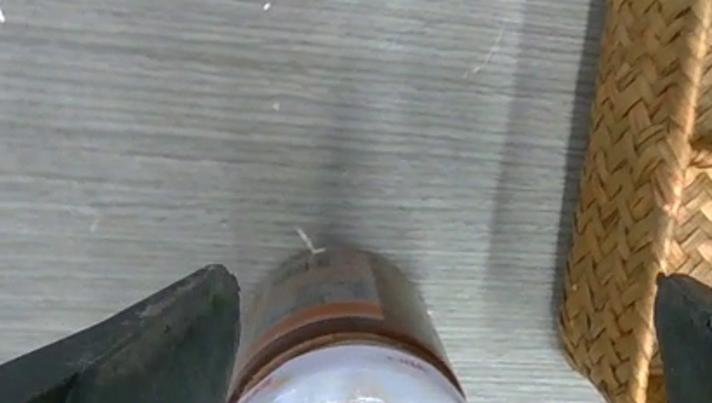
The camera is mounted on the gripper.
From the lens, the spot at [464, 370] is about 26.1 centimeters away.
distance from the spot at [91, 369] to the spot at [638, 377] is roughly 15.0 centimeters
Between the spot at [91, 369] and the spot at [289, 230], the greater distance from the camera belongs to the spot at [289, 230].
